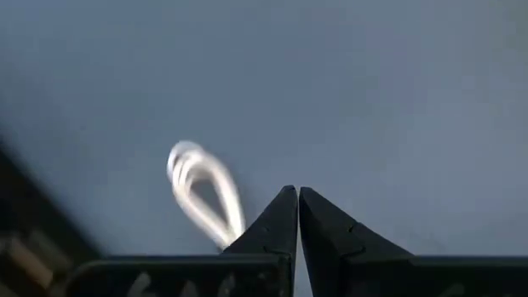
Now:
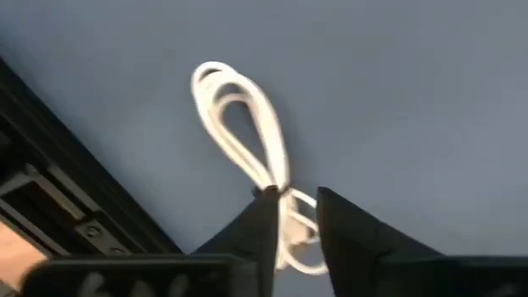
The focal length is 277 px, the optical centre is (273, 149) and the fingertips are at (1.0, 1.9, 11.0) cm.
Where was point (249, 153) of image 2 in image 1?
[212, 216]
